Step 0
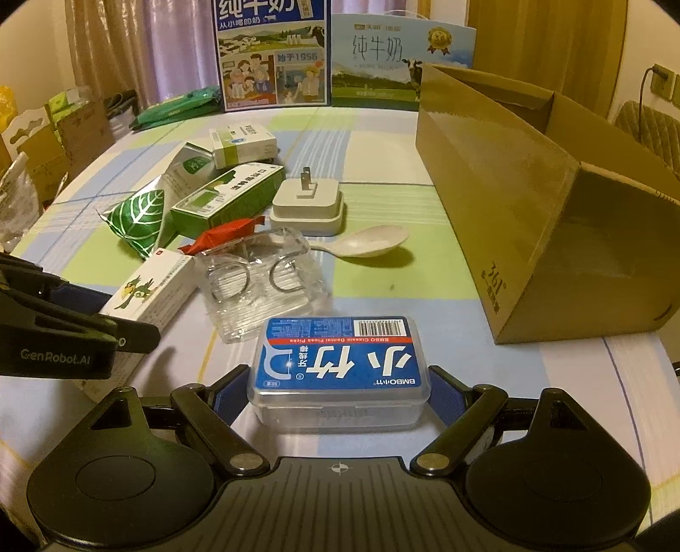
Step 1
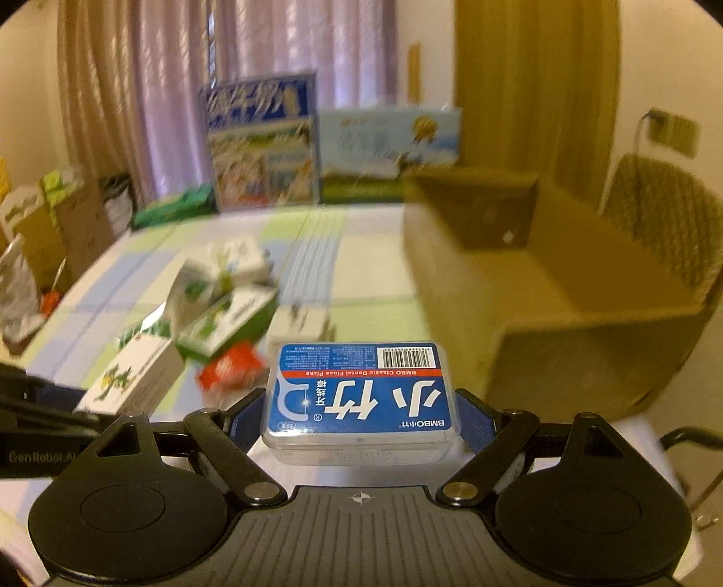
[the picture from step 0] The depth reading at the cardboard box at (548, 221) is 126 mm.
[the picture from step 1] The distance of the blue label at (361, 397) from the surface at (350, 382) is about 8 mm.
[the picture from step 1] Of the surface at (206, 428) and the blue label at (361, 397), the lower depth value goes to the surface at (206, 428).
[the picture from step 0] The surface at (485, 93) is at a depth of 336 mm.
